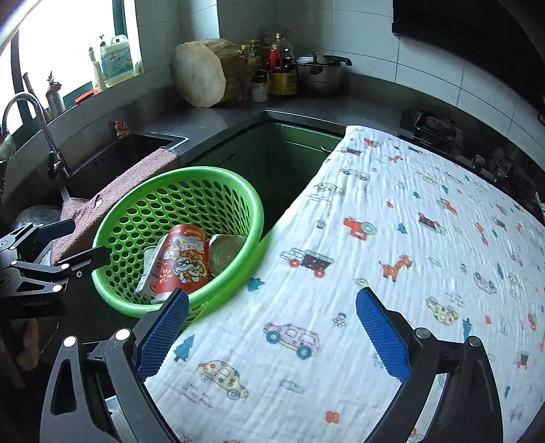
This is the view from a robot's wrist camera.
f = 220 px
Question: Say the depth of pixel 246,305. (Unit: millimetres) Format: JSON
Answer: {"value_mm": 199}

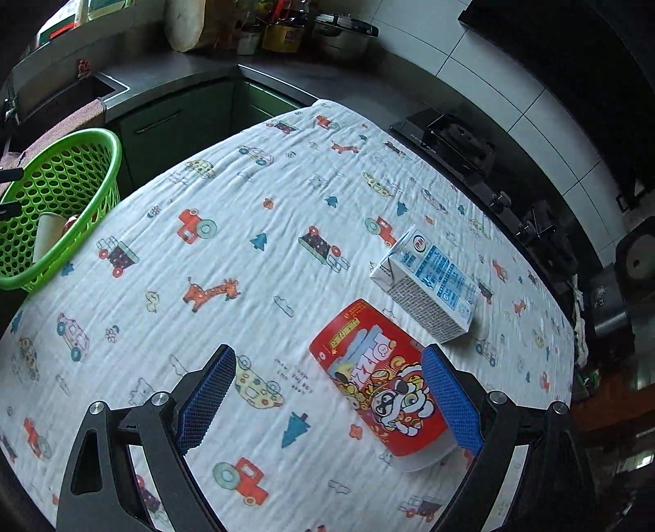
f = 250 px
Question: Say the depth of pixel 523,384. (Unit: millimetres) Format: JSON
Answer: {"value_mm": 258}

